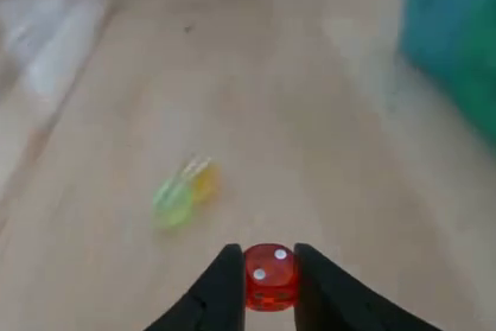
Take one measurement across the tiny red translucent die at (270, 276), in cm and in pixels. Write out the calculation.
Actual span ≈ 1.7 cm
Edge pixels: (270, 243), (271, 311)
Span in pixels = √((271 - 270)² + (311 - 243)²) = 68 px
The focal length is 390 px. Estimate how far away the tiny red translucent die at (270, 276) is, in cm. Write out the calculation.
Distance = focal length · actual span / span in pixels = 390 · 1.7 / 68 = 9.8 cm
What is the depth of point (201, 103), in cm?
24.4
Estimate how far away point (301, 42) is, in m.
0.307
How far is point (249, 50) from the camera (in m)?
0.299
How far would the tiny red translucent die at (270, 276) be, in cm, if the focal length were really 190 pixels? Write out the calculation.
Distance = focal length · actual span / span in pixels = 190 · 1.7 / 68 = 4.8 cm
